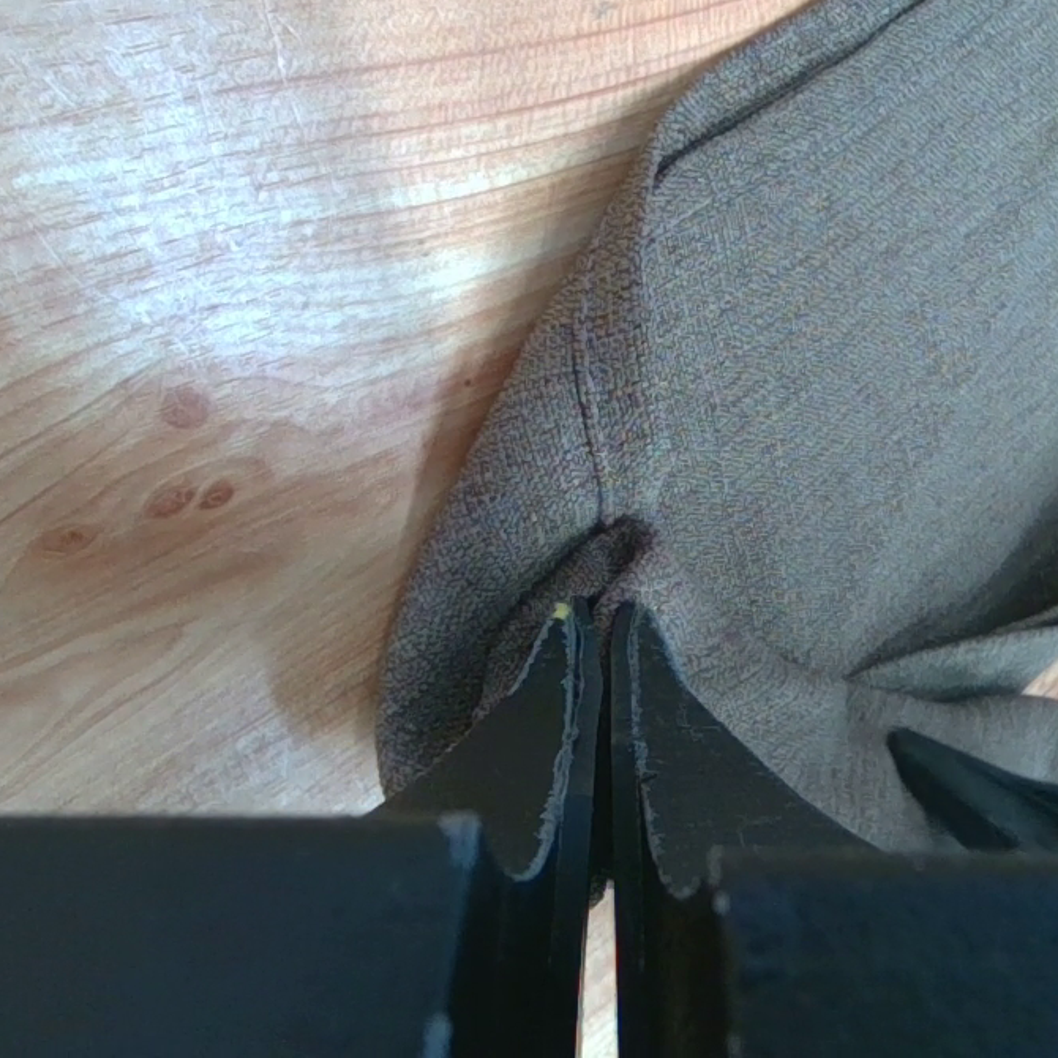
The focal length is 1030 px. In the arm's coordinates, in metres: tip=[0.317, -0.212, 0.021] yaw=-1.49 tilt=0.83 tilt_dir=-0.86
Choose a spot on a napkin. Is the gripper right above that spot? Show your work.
Napkin: pixel (878, 324)
Where the gripper would land: (539, 588)
Error right in the picture ≈ 0.083 m
Error up in the picture ≈ 0.028 m
Picture right, in the arm's axes = (cos(yaw), sin(yaw)) = (cos(-1.49), sin(-1.49)) = (0.081, -0.997)
Picture up, in the arm's axes = (-sin(yaw), cos(yaw)) = (0.997, 0.081)
Move = error right × picture right + error up × picture up = 0.083 × (0.081, -0.997) + 0.028 × (0.997, 0.081) = (0.035, -0.080) m
Target = tip + move = (0.317, -0.212) + (0.035, -0.080) = (0.352, -0.292) m
Distance to move = √(0.035² + (-0.080)²) = 0.087 m
Lined up (within 0.02 m)? 0.087 ≥ 0.02, so no
